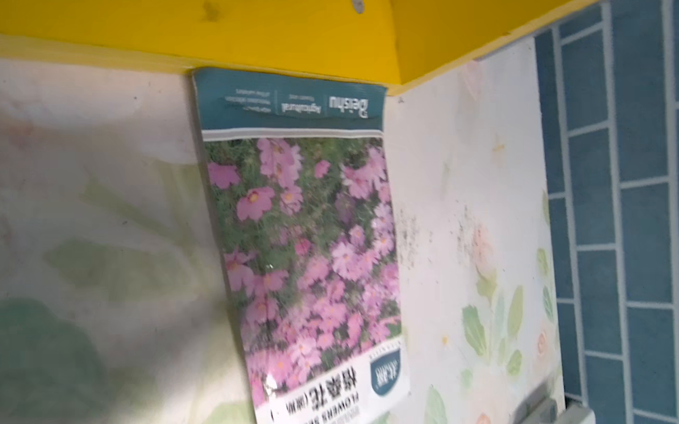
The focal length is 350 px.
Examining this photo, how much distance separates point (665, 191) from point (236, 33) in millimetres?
462

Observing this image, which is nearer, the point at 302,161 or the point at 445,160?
the point at 302,161

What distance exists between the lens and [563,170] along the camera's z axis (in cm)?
47.8

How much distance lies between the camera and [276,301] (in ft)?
0.492

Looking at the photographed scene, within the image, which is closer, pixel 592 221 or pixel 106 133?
pixel 106 133

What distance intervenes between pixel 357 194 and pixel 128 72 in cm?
11.6

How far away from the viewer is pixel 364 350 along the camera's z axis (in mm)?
190

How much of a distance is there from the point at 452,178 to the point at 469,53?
0.345 ft

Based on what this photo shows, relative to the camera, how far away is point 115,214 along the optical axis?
11.0 centimetres

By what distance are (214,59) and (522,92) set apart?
34.5cm

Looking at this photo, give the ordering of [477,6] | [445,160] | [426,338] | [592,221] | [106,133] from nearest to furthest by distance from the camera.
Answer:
[106,133]
[477,6]
[426,338]
[445,160]
[592,221]

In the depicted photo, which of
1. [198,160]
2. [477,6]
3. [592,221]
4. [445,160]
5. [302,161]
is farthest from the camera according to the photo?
[592,221]

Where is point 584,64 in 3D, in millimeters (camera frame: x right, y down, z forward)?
(255, -142, 456)

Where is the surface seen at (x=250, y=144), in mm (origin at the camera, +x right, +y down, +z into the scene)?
(-39, -26, 149)

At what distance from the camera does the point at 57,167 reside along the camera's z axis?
9.9cm

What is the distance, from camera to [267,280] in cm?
14.8

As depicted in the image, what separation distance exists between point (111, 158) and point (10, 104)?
29mm

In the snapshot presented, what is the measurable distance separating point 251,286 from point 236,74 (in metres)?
0.083

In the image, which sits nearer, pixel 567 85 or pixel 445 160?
pixel 445 160

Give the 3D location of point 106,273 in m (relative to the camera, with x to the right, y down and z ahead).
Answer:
(-0.079, 0.019, 0.105)

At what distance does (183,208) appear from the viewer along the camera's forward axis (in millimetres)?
127

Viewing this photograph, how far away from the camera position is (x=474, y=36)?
0.191 meters

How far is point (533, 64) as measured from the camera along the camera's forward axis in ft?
1.403
